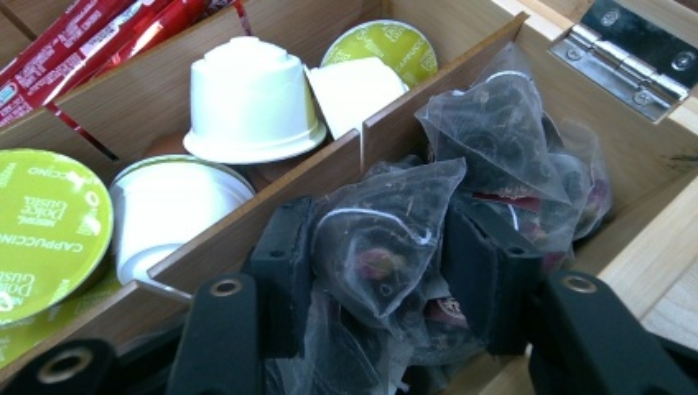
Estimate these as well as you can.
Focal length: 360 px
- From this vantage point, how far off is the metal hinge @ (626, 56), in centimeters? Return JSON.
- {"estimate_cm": 10.9}
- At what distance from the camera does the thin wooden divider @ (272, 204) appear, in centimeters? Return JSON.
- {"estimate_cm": 9.8}
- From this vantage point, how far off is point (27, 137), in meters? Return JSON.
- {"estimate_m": 0.112}
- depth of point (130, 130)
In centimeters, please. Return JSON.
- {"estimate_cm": 13.2}
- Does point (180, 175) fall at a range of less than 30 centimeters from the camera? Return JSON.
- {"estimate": true}
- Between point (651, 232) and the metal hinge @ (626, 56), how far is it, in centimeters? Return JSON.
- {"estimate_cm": 5.8}
